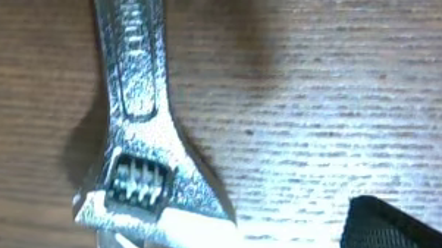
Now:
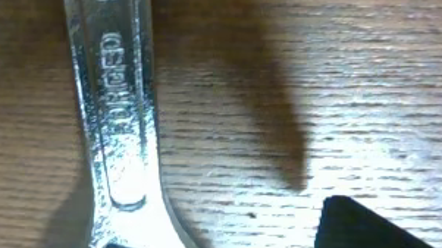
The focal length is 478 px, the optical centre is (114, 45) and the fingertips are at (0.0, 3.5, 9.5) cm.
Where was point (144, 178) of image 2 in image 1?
[154, 92]
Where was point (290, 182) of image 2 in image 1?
[283, 101]
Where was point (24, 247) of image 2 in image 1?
[46, 163]
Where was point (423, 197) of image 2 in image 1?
[402, 115]
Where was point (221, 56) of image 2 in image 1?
out of view
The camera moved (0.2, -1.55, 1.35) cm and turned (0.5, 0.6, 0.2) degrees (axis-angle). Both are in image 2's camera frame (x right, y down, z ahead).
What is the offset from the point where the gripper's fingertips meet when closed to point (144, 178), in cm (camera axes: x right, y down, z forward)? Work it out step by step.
In image 1: (154, 92)
Lens distortion: small
Corrected for the turn = (154, 92) rotated by (-0.5, -0.6, -0.2) degrees = (149, 96)
Disparity in y = 96 − 178 = -82 px
Pixels from centre = 96 − 45 = 51 px
Depth = (focal length × move down − pixels from centre × move ahead) ÷ disparity = (478 × (-1.55) − 51 × 1.35) ÷ (-82) = (-740.9 − 68.85) ÷ (-82) = -809.75 ÷ (-82) = 9.9 cm
Right of the camera = (x − centre x) × depth ÷ focal length = (144 − 114) × 9.9 ÷ 478 = 0.6 cm
Down from the camera = (y − centre y) × depth ÷ focal length = (178 − 45) × 9.9 ÷ 478 = 2.8 cm
Offset = (right, down, depth) − fingertips = (0.6, 2.8, 9.9) − (0.0, 3.5, 9.5) = (0.6, -0.7, 0.4) cm
Would closing now pinch that exact spot? maybe
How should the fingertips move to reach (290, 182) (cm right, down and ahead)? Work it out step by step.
In image 1: (283, 101)
Lens distortion: small
Corrected for the turn = (283, 101) rotated by (-0.5, -0.6, -0.2) degrees = (278, 104)
Disparity in y = 104 − 182 = -78 px
Pixels from centre = 104 − 45 = 59 px
Depth = (focal length × move down − pixels from centre × move ahead) ÷ disparity = (478 × (-1.55) − 59 × 1.35) ÷ (-78) = (-740.9 − 79.65) ÷ (-78) = -820.55 ÷ (-78) = 10.5 cm
Right of the camera = (x − centre x) × depth ÷ focal length = (290 − 114) × 10.5 ÷ 478 = 3.9 cm
Down from the camera = (y − centre y) × depth ÷ focal length = (182 − 45) × 10.5 ÷ 478 = 3.0 cm
Offset = (right, down, depth) − fingertips = (3.9, 3.0, 10.5) − (0.0, 3.5, 9.5) = (3.9, -0.5, 1.0) cm
Would closing now pinch that exact spot? maybe
